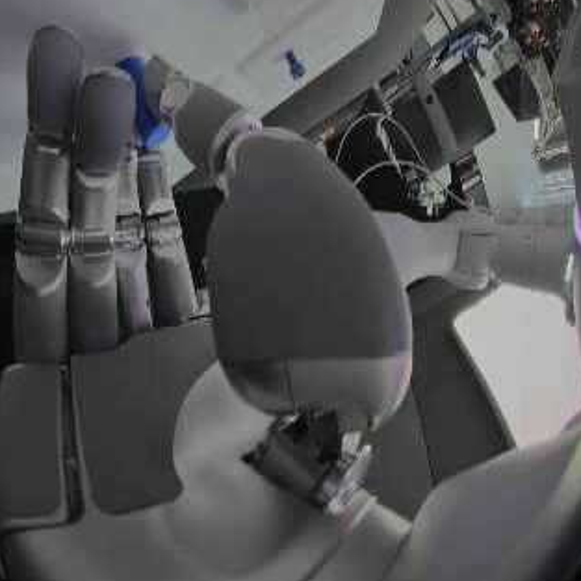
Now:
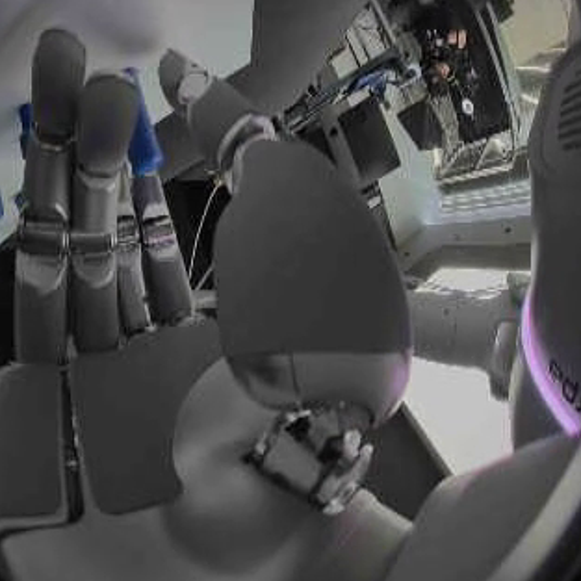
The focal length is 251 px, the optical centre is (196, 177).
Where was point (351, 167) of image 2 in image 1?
[449, 133]
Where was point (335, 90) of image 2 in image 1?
[427, 57]
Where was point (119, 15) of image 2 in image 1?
[335, 10]
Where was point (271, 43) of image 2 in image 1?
[387, 21]
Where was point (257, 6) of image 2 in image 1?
[383, 0]
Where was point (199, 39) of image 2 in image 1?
[356, 22]
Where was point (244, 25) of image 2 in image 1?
[376, 11]
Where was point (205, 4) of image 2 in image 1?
[364, 3]
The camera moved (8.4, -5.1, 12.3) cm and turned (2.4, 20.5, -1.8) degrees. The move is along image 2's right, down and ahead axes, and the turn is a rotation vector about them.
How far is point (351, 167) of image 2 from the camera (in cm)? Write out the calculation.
In image 1: (449, 133)
Lens distortion: too large to triangulate
Depth by eye ≈ 99.1 cm
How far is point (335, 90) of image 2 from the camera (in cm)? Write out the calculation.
In image 1: (427, 57)
Lens distortion: too large to triangulate
Depth by eye ≈ 92.8 cm
